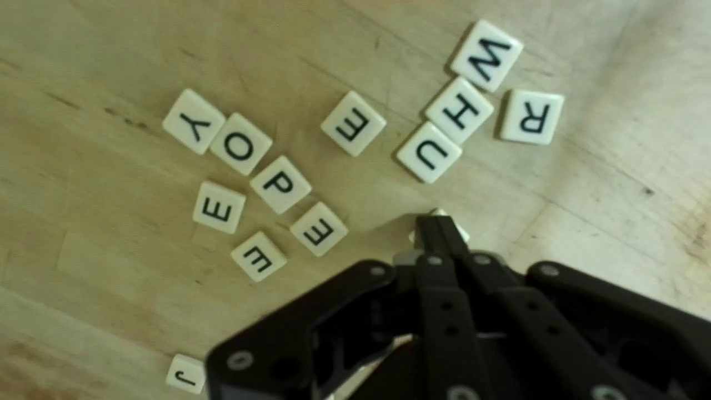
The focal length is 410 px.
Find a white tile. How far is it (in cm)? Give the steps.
Position in the image: (354, 124)
Edge pixels: (335, 108), (371, 141)
Size in the image = sqrt((371 - 335)^2 + (141 - 108)^2) = 49 px
True size ≈ 1.9 cm
Depth = focal length * true size / size in the image = 410 * 1.9 / 49 = 15.9 cm
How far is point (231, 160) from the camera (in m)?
0.16
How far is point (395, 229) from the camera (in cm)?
17.6
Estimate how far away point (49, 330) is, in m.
0.21
